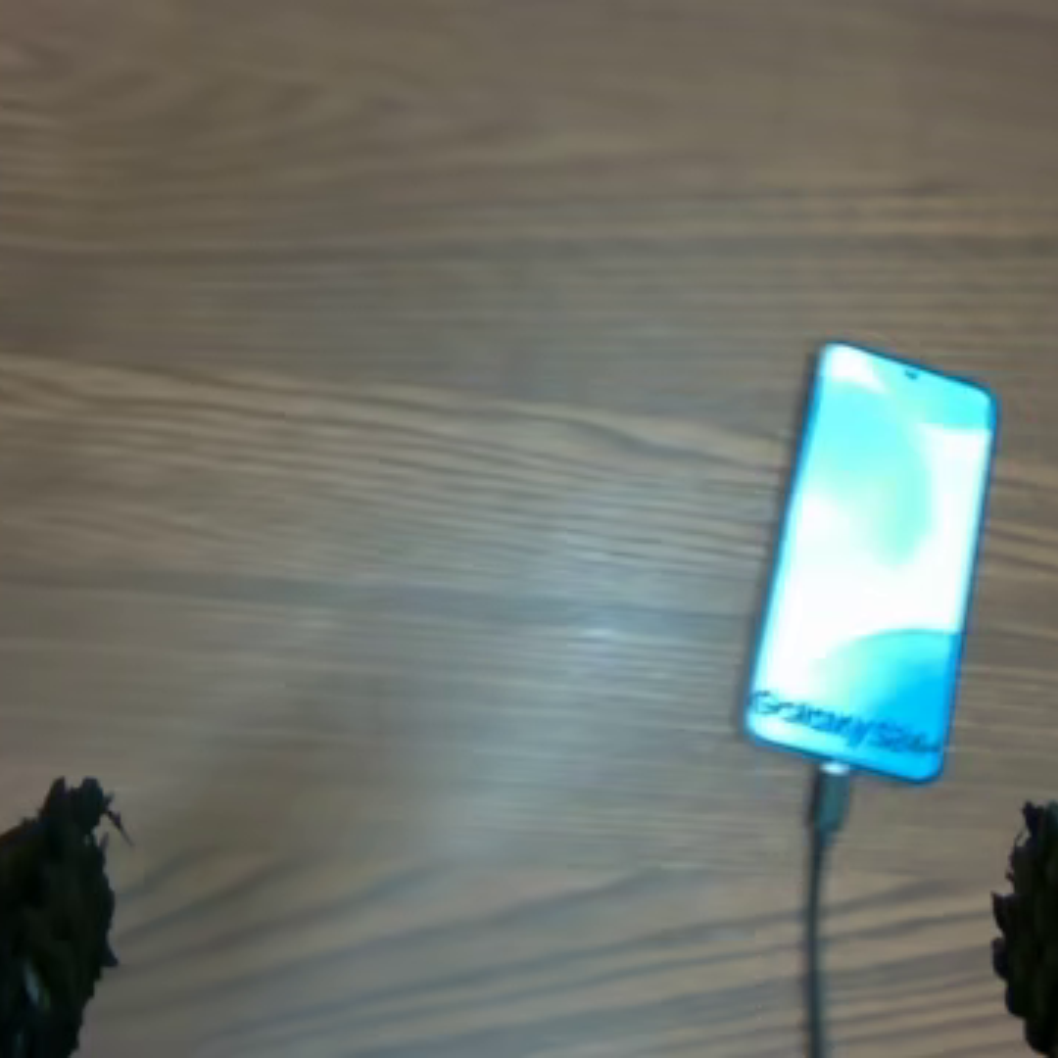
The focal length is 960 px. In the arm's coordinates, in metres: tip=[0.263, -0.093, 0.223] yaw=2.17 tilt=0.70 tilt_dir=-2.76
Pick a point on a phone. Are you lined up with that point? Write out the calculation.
Phone: pixel (850, 689)
Where the gripper would land if lowered vertically: (438, 785)
Offset right in the image ≈ 0.146 m
Offset up in the image ≈ 0.035 m
Image right, in the arm's axes = (cos(yaw), sin(yaw)) = (cos(2.17), sin(2.17)) = (-0.564, 0.826)
Image up, in the arm's axes = (-sin(yaw), cos(yaw)) = (-0.826, -0.564)
Move = offset right * image right + offset up * image up = 0.146 * (-0.564, 0.826) + 0.035 * (-0.826, -0.564) = (-0.111, 0.101) m
Target = tip + move = (0.263, -0.093) + (-0.111, 0.101) = (0.152, 0.008) m
Length of the move = sqrt((-0.111)^2 + 0.101^2) = 0.150 m
Lined up (within 0.02 m)? 0.150 >= 0.02, so no
